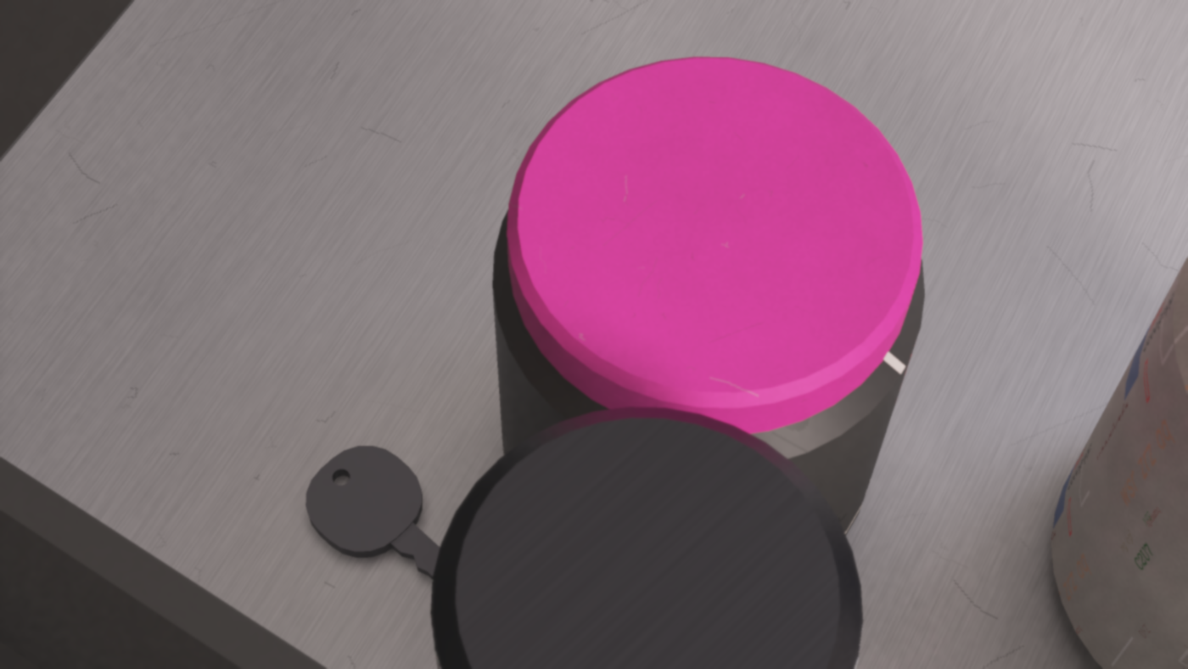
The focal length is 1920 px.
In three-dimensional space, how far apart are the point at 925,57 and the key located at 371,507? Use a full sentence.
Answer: The estimated distance from the key located at 371,507 to the point at 925,57 is 18.5 cm.
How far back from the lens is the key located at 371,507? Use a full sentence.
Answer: Seen from the camera, the key located at 371,507 lies at a depth of 42.4 cm.
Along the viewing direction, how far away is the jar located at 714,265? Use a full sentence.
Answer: The distance from the camera to the jar located at 714,265 is 34.6 cm.
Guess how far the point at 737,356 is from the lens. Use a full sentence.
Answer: The range from the camera to the point at 737,356 is 33.7 cm.
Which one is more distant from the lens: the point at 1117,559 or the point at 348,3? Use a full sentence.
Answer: Measured from the camera, the farther of the point at 1117,559 and the point at 348,3 is the point at 348,3.
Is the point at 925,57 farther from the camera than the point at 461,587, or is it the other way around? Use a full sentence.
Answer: Of the two, the point at 925,57 and the point at 461,587, the farther is the point at 925,57.
